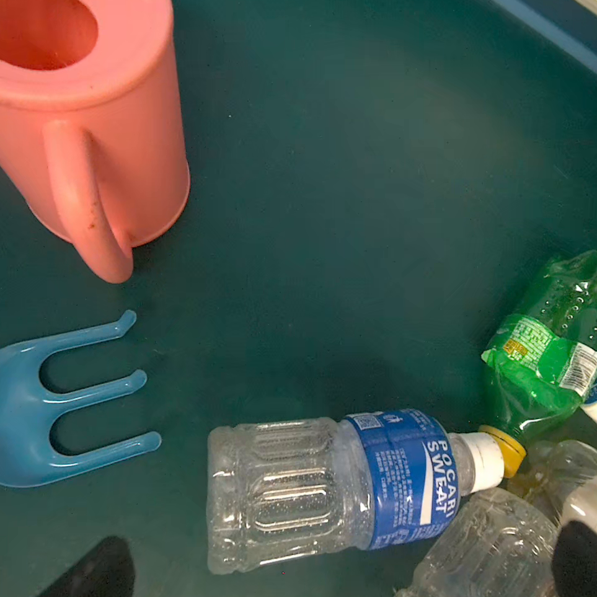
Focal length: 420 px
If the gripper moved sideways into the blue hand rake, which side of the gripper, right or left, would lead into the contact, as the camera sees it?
left
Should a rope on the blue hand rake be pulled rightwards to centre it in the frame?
yes
